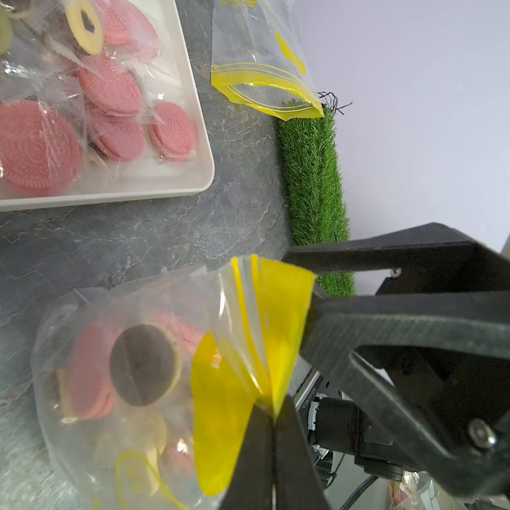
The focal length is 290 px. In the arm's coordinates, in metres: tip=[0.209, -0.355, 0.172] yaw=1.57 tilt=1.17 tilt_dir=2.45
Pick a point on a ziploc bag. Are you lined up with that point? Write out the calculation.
Ziploc bag: at (261, 77)
Where the gripper would land if it went straight down: (68, 388)
Gap right in the picture ~ 0.123 m
Gap up in the picture ~ 0.306 m
Picture right, in the arm's axes = (cos(yaw), sin(yaw)) = (cos(1.57), sin(1.57)) = (0.001, 1.000)
Picture up, in the arm's axes = (-sin(yaw), cos(yaw)) = (-1.000, 0.001)
Move = gap right * picture right + gap up * picture up = 0.123 * (0.001, 1.000) + 0.306 * (-1.000, 0.001) = (-0.306, 0.123) m
Goal = tip + move = (0.209, -0.355) + (-0.306, 0.123) = (-0.097, -0.232) m
Distance to move = sqrt((-0.306)**2 + 0.123**2) = 0.330 m
Lined up (within 0.02 m)? 0.330 >= 0.02, so no
